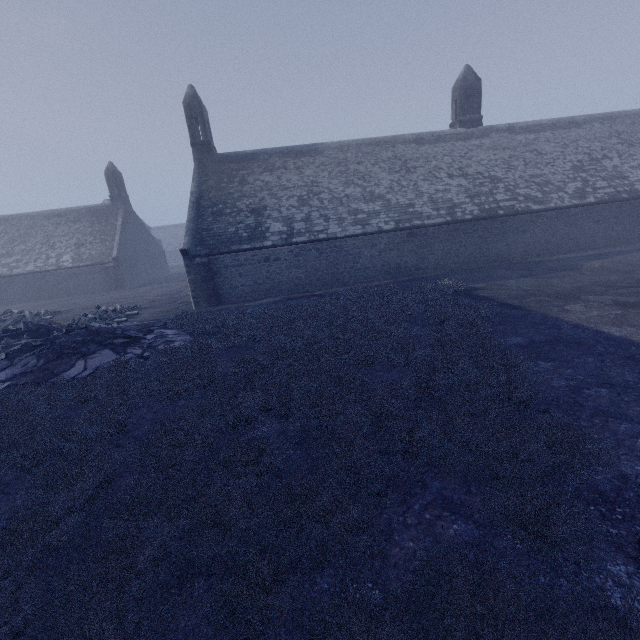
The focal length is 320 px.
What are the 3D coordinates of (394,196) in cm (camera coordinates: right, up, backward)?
(451, 748, -1939)

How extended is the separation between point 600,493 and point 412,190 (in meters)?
18.9

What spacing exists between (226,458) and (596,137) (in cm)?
3153

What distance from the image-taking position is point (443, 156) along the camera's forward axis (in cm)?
2175

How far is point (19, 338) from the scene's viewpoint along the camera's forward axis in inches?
632

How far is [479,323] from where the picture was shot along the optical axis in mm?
9289

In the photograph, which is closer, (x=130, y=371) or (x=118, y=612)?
(x=118, y=612)

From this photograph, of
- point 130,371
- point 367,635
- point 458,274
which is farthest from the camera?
point 458,274

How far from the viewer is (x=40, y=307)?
2688 cm

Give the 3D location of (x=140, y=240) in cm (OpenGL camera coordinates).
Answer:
(-2133, 945, -3803)

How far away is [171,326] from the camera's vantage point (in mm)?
13914

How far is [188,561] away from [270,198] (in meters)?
18.8

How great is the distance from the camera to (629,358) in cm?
666

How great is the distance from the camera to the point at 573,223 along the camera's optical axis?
19.4m

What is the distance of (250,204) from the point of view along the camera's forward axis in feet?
62.7

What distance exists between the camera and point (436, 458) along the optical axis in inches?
175

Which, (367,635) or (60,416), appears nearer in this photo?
(367,635)

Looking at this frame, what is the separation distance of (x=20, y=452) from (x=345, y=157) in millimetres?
22008

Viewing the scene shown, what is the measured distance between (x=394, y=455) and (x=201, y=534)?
2.61 m

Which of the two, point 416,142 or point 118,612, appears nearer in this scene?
point 118,612

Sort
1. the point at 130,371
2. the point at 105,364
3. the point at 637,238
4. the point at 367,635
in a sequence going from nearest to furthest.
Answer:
1. the point at 367,635
2. the point at 130,371
3. the point at 105,364
4. the point at 637,238

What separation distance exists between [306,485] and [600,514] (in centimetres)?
327

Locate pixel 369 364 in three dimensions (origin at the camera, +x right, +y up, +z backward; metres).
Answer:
(1.19, -1.07, -7.68)
